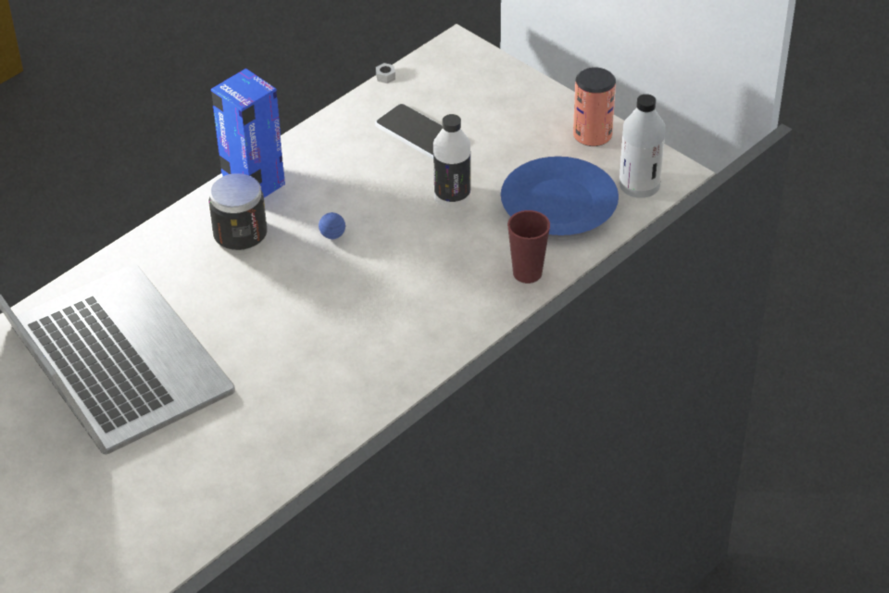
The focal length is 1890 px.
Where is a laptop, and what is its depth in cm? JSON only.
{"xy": [120, 358], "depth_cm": 281.5}
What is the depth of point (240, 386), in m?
2.79
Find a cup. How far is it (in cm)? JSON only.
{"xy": [528, 245], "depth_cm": 286.5}
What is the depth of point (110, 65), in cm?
484.2
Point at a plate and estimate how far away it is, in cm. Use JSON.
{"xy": [561, 193], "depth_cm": 307.6}
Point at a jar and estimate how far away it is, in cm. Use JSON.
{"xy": [237, 211], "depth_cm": 293.5}
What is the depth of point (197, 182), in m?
4.52
